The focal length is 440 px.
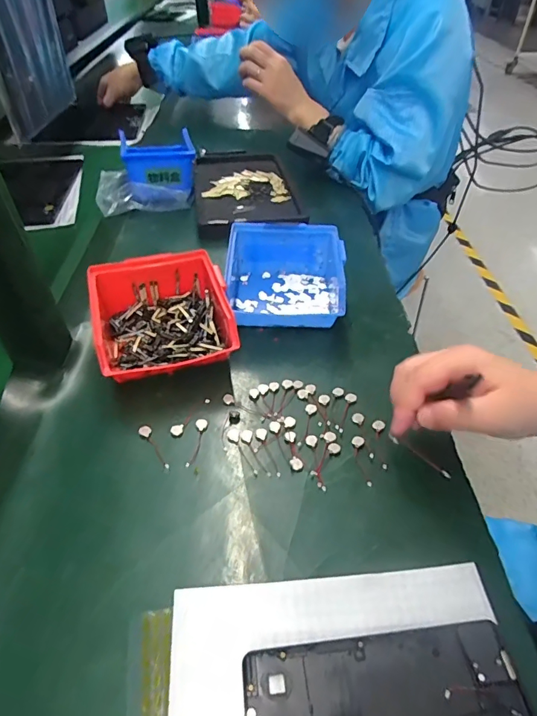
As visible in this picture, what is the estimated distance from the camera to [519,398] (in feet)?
0.95

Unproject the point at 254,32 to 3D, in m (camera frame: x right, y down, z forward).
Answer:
(-0.025, -0.609, 0.833)

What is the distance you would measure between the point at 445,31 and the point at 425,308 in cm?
99.8

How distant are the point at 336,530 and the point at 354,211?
556 mm

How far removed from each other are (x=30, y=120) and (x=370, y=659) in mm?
527

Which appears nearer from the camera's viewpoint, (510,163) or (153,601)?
(153,601)

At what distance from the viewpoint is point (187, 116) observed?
97.2 cm

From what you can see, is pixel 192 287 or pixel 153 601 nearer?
pixel 153 601

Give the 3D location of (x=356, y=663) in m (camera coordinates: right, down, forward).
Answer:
(0.052, 0.179, 0.261)

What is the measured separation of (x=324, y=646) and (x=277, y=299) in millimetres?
342

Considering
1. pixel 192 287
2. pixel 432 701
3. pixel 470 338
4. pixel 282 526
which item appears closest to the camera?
pixel 432 701

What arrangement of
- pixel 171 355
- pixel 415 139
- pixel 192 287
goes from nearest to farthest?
pixel 171 355
pixel 192 287
pixel 415 139

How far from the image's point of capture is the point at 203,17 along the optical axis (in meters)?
1.85

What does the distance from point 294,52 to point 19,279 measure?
79.0cm

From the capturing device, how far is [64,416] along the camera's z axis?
0.38 meters

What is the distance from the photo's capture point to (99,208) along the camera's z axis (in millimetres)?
634

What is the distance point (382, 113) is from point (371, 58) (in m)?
0.07

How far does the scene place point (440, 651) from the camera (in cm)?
26.3

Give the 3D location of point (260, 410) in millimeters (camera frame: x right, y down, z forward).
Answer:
(-7, 47, 398)

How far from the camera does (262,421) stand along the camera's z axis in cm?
39.0

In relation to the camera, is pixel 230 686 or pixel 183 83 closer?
pixel 230 686

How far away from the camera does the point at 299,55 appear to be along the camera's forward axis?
2.885 feet

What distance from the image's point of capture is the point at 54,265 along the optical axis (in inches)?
22.94
